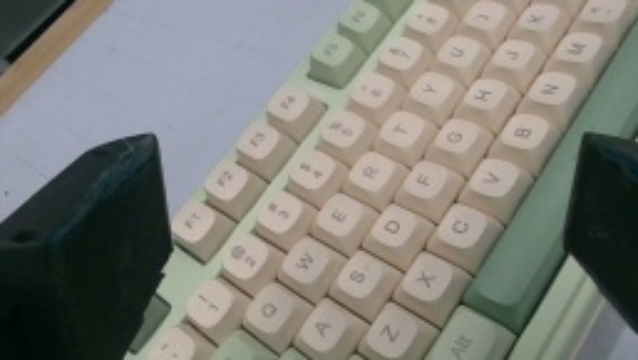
0.04 m: is pixel (140, 244) farther than that from the camera? Yes or no? -> Yes
What's the difference between how far pixel (222, 8) is and how far pixel (448, 299) is from the camera? (in m) -> Along the optical axis, pixel (222, 8) is offset behind pixel (448, 299) by 0.190 m.
How far is pixel (222, 8) to pixel (140, 244)? (in m) -> Straight-line distance, pixel (222, 8) to pixel (140, 244): 0.276 m.
Find out if pixel (21, 40) is farther than 3 m from the camera
Yes or no? -> No
